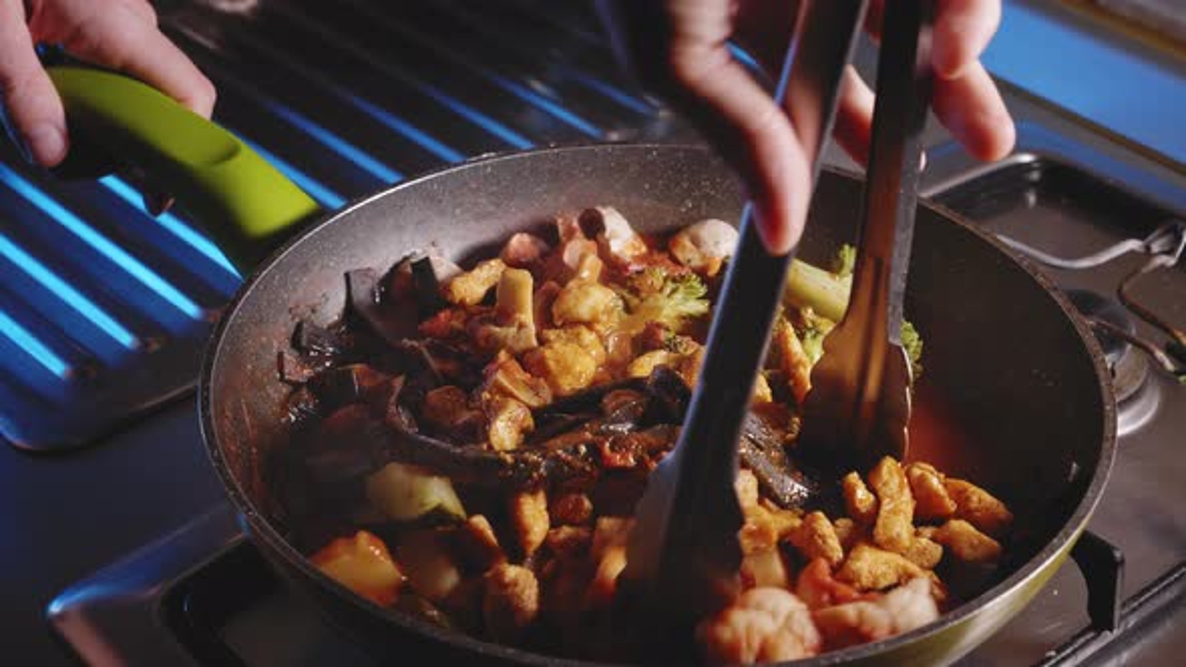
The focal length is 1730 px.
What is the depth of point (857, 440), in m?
0.501
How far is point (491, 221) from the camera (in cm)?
58.2
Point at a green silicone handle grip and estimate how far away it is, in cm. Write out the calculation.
Pixel: (185, 159)
Opposite edges: (51, 67), (288, 228)
Span in pixels = √((288 − 51)² + (228 − 67)²) = 287 px
Actual span ≈ 8.9 cm
Depth = focal length × actual span ÷ span in pixels = 1730 × 8.9 ÷ 287 = 53.6 cm
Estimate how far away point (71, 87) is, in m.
0.565
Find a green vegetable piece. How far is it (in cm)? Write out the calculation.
Pixel: (413, 493)
Opposite edges: (366, 483), (461, 505)
Span in pixels = √((461 − 366)² + (505 − 483)²) = 98 px
Actual span ≈ 2.7 cm
Depth = focal length × actual span ÷ span in pixels = 1730 × 2.7 ÷ 98 = 47.7 cm
